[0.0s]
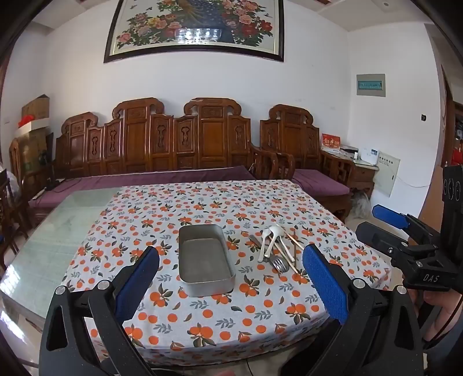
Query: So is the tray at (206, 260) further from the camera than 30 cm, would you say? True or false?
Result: true
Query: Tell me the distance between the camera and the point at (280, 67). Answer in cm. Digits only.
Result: 142.3
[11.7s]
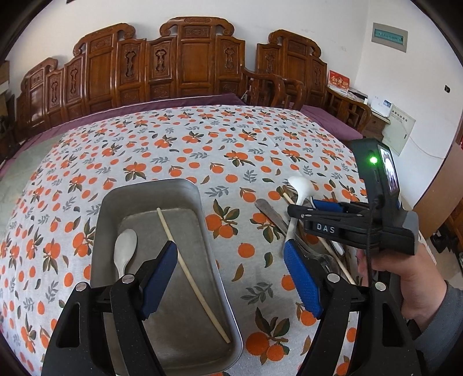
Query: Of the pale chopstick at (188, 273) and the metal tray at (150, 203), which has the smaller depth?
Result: pale chopstick
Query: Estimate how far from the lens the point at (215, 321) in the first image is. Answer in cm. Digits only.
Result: 29.0
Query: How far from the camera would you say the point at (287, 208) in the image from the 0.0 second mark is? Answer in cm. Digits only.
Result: 73.4
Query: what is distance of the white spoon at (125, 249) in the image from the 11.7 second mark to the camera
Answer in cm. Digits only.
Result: 17.6
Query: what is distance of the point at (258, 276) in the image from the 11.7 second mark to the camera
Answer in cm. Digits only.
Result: 19.0
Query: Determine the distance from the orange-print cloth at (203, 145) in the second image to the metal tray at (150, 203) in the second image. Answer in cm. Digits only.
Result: 20.4
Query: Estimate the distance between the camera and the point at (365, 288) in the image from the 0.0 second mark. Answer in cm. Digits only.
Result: 5.9
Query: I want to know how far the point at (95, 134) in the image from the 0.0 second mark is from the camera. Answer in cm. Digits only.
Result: 126.7
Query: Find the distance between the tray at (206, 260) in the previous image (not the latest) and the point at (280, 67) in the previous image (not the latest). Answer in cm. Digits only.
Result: 187.6
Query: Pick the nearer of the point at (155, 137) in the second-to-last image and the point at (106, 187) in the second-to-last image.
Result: point at (106, 187) in the second-to-last image
